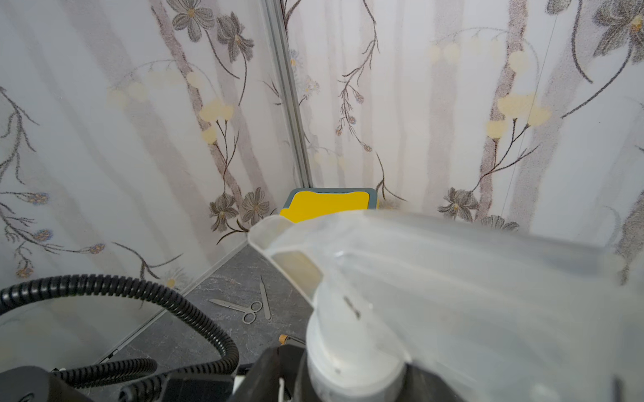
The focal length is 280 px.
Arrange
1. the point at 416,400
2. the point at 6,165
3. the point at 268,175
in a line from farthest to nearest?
the point at 268,175, the point at 6,165, the point at 416,400

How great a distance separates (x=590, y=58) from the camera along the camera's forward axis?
1.362 feet

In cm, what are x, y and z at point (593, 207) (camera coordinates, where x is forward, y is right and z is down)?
(49.2, 49.9, 1.2)

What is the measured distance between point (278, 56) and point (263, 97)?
0.106m

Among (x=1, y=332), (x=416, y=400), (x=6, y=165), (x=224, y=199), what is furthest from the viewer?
(x=224, y=199)

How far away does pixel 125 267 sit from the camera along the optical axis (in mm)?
636

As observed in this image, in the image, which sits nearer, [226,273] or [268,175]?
[226,273]

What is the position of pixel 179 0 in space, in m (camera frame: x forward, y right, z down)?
(0.579, -0.282, -0.371)

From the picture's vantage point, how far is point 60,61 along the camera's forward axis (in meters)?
0.481

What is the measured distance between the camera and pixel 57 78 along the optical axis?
0.483 metres

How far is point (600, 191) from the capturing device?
475mm

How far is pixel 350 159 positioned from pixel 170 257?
20.69 inches

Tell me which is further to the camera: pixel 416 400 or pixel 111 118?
pixel 111 118

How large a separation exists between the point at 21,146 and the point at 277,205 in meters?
0.568

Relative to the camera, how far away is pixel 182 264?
2.404 feet

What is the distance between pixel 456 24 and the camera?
1.670 feet

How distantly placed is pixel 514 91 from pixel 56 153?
810mm

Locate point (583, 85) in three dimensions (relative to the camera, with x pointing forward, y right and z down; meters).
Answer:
(0.433, 0.420, -0.174)

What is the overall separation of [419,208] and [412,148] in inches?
6.19

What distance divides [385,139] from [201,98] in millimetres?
444

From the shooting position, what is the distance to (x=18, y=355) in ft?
1.780

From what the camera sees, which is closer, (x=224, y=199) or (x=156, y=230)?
(x=156, y=230)

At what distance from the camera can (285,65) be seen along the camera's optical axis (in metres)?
0.778
